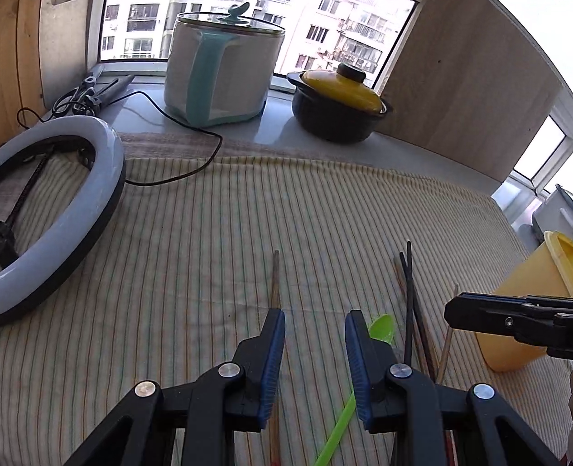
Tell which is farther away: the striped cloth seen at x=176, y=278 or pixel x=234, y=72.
pixel x=234, y=72
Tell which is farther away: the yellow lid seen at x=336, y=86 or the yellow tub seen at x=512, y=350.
the yellow lid
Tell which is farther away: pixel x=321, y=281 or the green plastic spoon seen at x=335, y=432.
pixel x=321, y=281
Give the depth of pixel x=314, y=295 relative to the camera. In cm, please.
about 24 cm
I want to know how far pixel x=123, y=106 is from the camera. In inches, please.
about 14 in
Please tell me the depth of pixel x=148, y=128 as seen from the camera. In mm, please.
about 338 mm
